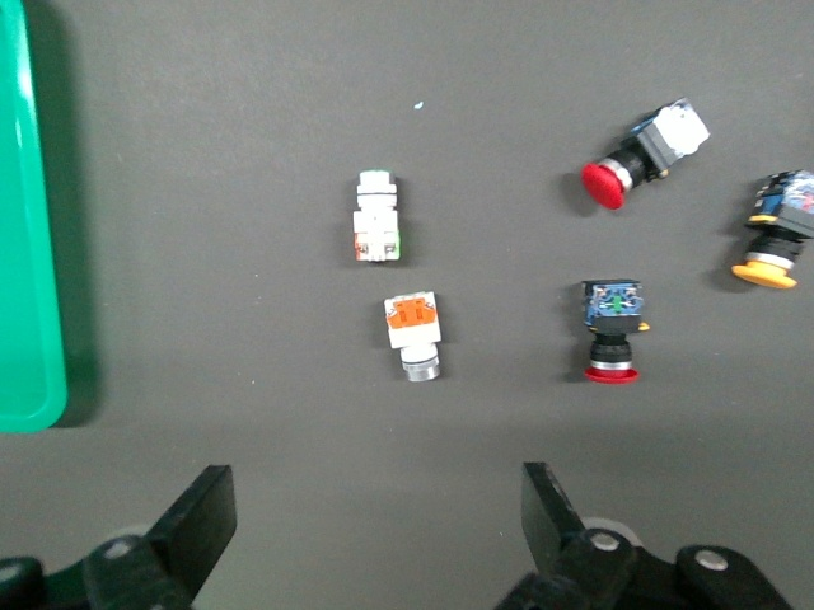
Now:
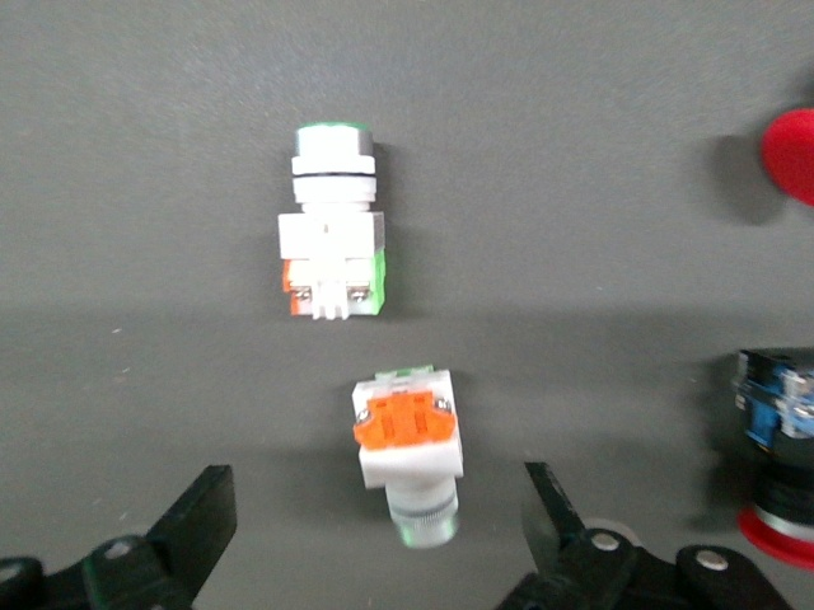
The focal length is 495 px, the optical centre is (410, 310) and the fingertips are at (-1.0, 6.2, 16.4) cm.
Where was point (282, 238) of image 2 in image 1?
[354, 222]
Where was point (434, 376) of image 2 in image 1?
[425, 294]
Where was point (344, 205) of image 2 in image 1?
[383, 207]
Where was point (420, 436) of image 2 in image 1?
[418, 320]
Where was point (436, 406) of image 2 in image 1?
[426, 305]
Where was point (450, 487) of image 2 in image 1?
[434, 351]
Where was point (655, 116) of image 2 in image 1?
[531, 164]
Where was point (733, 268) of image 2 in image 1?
[574, 239]
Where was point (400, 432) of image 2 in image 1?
[409, 318]
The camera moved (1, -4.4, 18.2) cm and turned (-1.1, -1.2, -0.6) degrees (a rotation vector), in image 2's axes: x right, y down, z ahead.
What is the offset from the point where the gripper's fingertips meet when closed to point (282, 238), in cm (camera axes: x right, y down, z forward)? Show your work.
Match in image 1: (354, 222)
Lens distortion: small
Corrected for the turn = (354, 222) rotated by (1.1, 1.2, 0.6) degrees = (365, 212)
Parallax in x = 365 - 282 = 83 px
Pixels from centre = 365 - 410 = -45 px
Depth = (focal length * move right - pixels from centre * move ahead) / parallax = (495 * 1 - (-45) * 18.2) / 83 = (495 - (-819)) / 83 = 1314 / 83 = 15.8 cm
Right of the camera = (x - centre x) * depth / focal length = (282 - 410) * 15.8 / 495 = -4.1 cm
Down from the camera = (y - centre y) * depth / focal length = (238 - 310) * 15.8 / 495 = -2.3 cm
Offset = (right, down, depth) - fingertips = (-4.1, -2.3, 15.8) - (-1.0, 6.2, 16.4) = (-3.1, -8.5, -0.6) cm
Is that point where the fingertips would close? no
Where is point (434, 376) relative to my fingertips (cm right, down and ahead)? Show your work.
Match in image 1: (425, 294)
Lens distortion: small
Corrected for the turn = (425, 294) rotated by (1.1, 1.2, 0.6) degrees = (436, 285)
Parallax in y = 285 - 376 = -91 px
Pixels from centre = 285 - 310 = -25 px
Depth = (focal length * move down - pixels from centre * move ahead) / parallax = (495 * (-4.4) - (-25) * 18.2) / (-91) = (-2178 - (-455)) / (-91) = -1723 / (-91) = 18.9 cm
Right of the camera = (x - centre x) * depth / focal length = (434 - 410) * 18.9 / 495 = 0.9 cm
Down from the camera = (y - centre y) * depth / focal length = (376 - 310) * 18.9 / 495 = 2.5 cm
Offset = (right, down, depth) - fingertips = (0.9, 2.5, 18.9) - (-1.0, 6.2, 16.4) = (1.9, -3.7, 2.5) cm
Is that point where the fingertips would close? no
